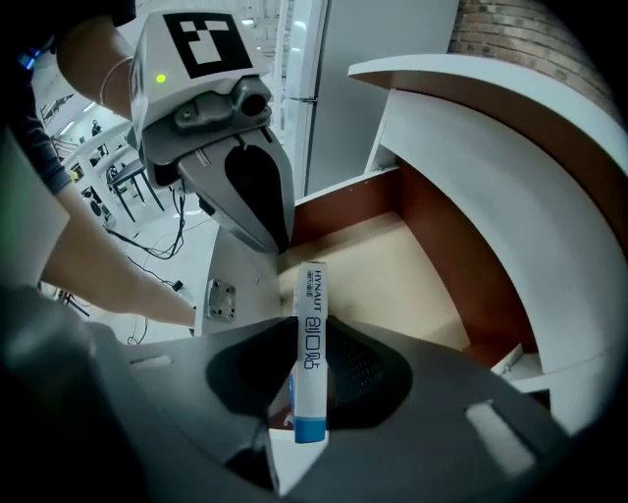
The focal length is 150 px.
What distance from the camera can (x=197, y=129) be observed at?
0.067 m

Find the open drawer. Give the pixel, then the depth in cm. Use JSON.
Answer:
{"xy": [388, 260], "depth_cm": 24.3}

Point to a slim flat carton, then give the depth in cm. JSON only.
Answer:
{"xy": [310, 359], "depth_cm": 9.4}

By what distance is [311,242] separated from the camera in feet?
1.039

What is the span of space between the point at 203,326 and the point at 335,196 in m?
0.245

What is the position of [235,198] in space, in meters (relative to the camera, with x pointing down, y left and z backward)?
(-0.035, 0.057, -0.098)

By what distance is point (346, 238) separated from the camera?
29.3 cm

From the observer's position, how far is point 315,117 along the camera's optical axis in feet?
1.342

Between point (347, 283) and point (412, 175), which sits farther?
point (347, 283)

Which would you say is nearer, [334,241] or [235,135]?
[235,135]

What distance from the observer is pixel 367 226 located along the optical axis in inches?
11.45

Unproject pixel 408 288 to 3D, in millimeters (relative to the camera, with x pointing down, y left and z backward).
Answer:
(65, -149, -208)

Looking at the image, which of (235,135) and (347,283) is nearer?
(235,135)

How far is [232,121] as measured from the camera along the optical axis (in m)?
0.082

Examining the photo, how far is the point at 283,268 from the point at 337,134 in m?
0.516

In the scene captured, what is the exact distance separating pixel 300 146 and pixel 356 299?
536 mm

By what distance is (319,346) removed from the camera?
0.321 ft

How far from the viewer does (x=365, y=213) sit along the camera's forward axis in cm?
28.3

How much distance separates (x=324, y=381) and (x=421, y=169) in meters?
0.219
